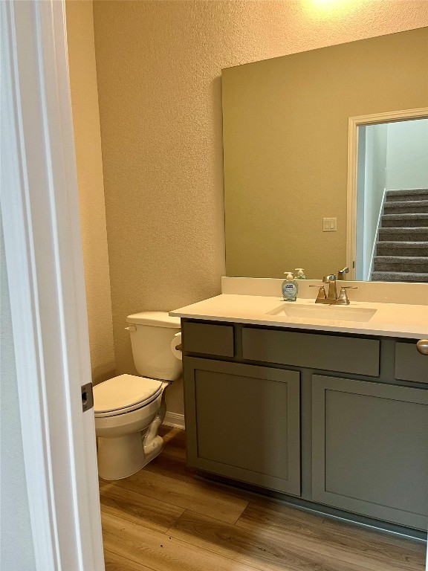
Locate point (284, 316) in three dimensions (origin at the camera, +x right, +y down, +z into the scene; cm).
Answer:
(32, 14, 205)

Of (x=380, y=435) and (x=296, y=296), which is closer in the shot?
(x=380, y=435)

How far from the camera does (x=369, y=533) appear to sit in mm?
1811

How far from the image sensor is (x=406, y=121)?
6.42 ft

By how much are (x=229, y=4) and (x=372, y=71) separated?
0.83m

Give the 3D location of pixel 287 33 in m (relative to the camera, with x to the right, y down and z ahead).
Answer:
(0.35, -1.22, 2.17)

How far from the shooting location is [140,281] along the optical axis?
9.27 ft

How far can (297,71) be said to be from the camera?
7.10ft

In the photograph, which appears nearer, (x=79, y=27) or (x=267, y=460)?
(x=267, y=460)

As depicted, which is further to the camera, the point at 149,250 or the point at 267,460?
the point at 149,250

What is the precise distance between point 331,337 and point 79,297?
1151 millimetres

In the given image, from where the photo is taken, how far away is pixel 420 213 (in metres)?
1.97

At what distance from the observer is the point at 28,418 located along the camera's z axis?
80cm

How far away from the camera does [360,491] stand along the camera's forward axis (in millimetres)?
1764

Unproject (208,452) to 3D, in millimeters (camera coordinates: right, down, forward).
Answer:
(-26, 780, 2104)

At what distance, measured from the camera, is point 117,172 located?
2812 mm

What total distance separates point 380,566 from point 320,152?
175 centimetres

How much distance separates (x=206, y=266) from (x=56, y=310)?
1798 mm

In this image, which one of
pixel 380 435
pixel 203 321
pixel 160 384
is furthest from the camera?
pixel 160 384

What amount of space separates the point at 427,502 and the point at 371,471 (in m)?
0.21

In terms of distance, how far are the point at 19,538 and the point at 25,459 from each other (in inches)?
7.1

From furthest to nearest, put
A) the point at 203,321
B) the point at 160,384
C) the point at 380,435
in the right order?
the point at 160,384
the point at 203,321
the point at 380,435

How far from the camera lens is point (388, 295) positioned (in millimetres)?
2107
